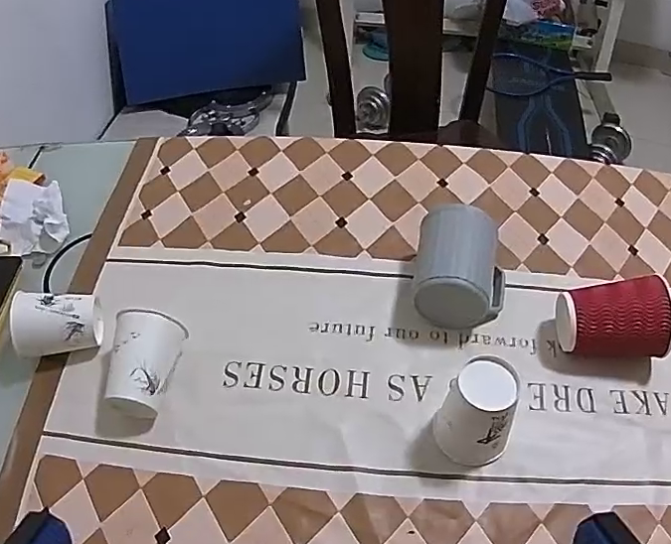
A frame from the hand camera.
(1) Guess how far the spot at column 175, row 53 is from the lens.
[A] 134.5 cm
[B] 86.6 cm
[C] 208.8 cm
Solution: [A] 134.5 cm
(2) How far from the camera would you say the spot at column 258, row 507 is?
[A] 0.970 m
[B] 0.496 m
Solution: [B] 0.496 m
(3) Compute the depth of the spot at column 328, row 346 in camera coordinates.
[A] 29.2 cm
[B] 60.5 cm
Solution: [B] 60.5 cm
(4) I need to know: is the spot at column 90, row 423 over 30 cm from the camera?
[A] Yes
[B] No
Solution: [A] Yes
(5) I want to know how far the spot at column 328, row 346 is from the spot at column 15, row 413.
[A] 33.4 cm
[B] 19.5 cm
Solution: [A] 33.4 cm
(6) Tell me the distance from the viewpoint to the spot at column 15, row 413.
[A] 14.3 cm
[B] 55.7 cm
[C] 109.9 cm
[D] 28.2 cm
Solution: [B] 55.7 cm
